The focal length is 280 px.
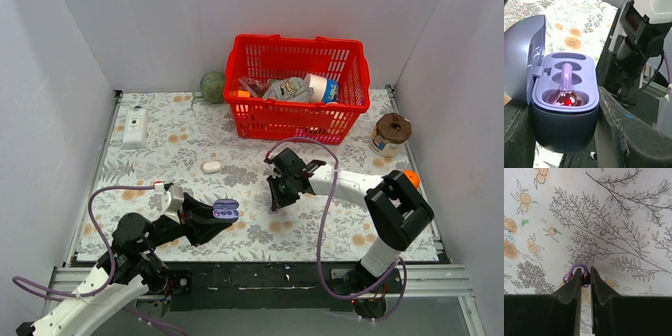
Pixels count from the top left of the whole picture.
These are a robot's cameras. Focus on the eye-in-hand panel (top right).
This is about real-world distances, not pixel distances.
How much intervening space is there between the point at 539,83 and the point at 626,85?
44.9cm

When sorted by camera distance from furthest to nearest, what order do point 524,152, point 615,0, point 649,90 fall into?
point 615,0, point 649,90, point 524,152

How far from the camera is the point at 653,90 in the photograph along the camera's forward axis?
1.912 feet

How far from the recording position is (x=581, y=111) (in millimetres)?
103

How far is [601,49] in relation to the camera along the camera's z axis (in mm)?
618

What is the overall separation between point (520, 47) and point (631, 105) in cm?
45.0

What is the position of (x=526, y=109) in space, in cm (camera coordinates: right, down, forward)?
(-2.4, 1.0, 10.9)

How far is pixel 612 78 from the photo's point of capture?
1.814 feet

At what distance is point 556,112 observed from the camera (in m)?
0.102

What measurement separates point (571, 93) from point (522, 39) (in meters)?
0.028

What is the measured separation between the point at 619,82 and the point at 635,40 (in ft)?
0.301

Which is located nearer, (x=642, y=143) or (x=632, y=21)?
(x=642, y=143)

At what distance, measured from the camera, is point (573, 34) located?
61.9 cm

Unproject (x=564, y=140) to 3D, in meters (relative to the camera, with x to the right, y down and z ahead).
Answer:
(-0.009, 0.021, 0.108)

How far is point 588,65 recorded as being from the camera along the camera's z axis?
13.6 cm

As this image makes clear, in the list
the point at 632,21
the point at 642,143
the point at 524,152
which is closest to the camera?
the point at 642,143

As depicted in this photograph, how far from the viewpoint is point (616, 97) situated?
52.8 cm

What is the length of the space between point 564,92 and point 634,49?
44.4 cm

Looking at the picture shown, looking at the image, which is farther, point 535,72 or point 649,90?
point 649,90

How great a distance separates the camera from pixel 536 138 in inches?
4.47

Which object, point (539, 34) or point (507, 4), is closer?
point (539, 34)

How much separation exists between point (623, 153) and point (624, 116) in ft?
0.095

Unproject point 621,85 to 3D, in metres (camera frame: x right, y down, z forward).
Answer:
(0.064, 0.002, 0.548)
